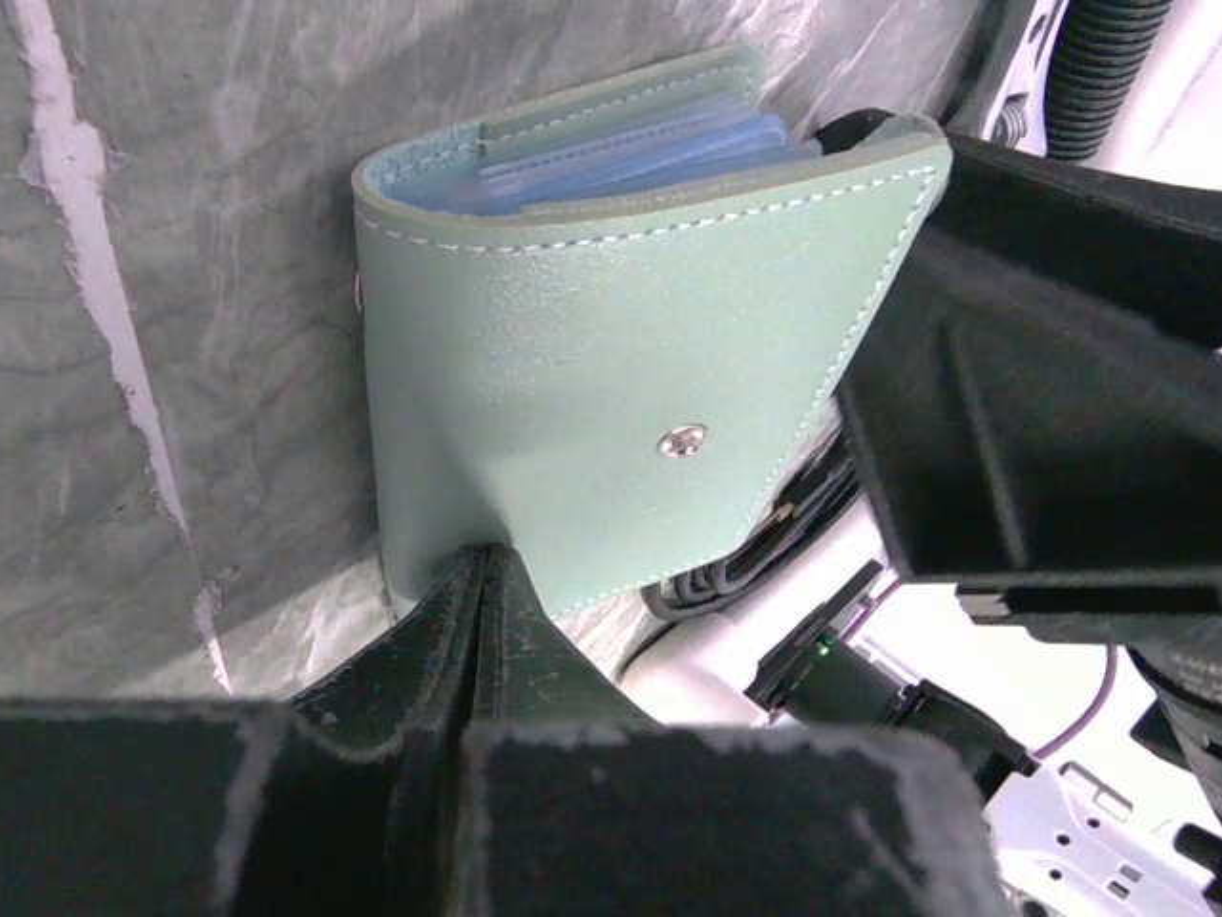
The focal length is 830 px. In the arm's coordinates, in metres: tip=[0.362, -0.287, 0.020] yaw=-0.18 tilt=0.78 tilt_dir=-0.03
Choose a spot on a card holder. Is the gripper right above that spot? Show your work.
Card holder: at (611, 335)
Where the gripper would land: (440, 523)
Offset right in the picture: about 0.010 m
Offset up in the picture: about 0.053 m
Picture right, in the arm's axes = (cos(yaw), sin(yaw)) = (cos(-0.18), sin(-0.18)) = (0.984, -0.179)
Picture up, in the arm's axes = (-sin(yaw), cos(yaw)) = (0.179, 0.984)
Move = offset right * picture right + offset up * picture up = 0.010 * (0.984, -0.179) + 0.053 * (0.179, 0.984) = (0.019, 0.050) m
New position = tip + move = (0.362, -0.287) + (0.019, 0.050) = (0.381, -0.237) m
Distance to move = sqrt(0.019^2 + 0.050^2) = 0.053 m
Lined up (within 0.02 m)? 0.053 >= 0.02, so no
